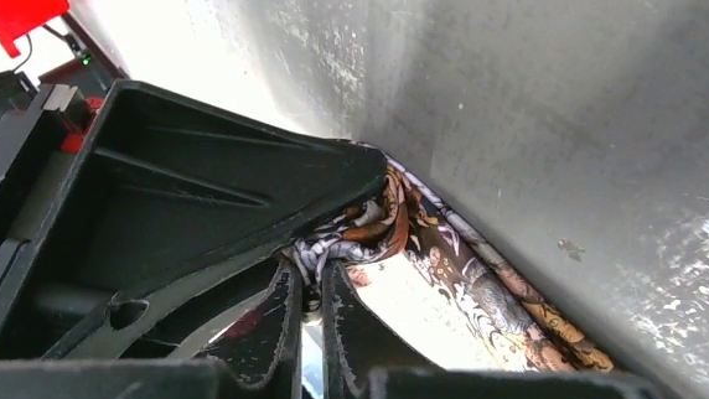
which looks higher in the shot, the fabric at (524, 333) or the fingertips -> The fingertips are higher in the shot.
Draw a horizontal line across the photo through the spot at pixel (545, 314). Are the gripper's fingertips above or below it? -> The gripper's fingertips appear above the spot at pixel (545, 314) in the photo.
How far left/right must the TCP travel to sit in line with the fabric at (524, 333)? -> That's 5.3 centimetres right.
